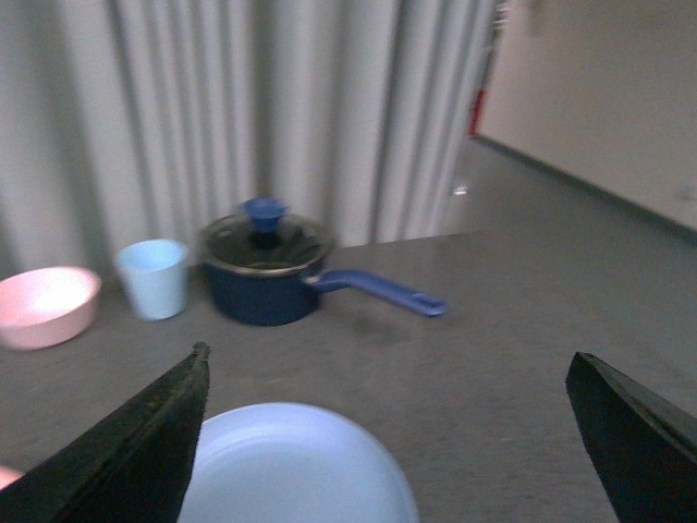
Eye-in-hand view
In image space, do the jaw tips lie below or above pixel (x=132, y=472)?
above
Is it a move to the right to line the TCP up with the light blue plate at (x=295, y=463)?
no
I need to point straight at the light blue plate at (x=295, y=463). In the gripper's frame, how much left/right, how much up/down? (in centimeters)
5.7 cm left and 28.3 cm down
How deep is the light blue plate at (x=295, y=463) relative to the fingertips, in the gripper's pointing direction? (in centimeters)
approx. 17.5 cm
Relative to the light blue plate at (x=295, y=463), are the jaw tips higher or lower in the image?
higher
